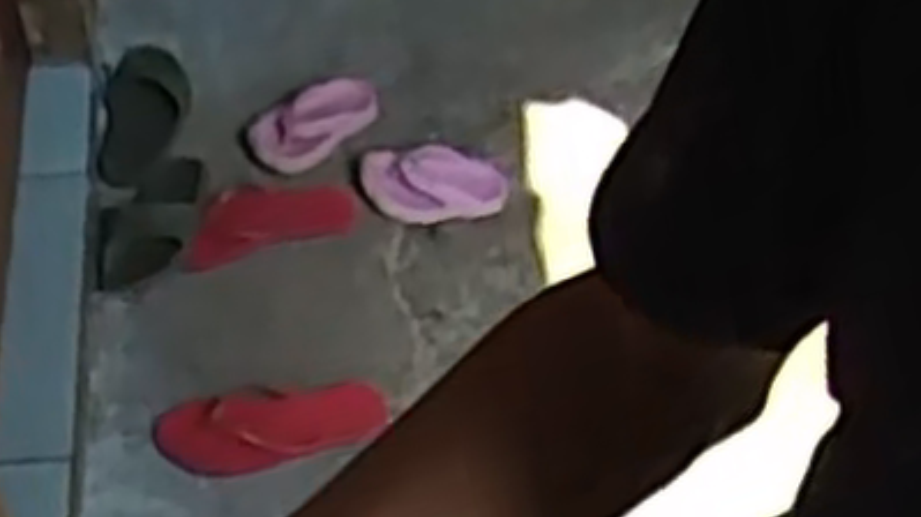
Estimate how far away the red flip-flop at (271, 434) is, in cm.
177.7
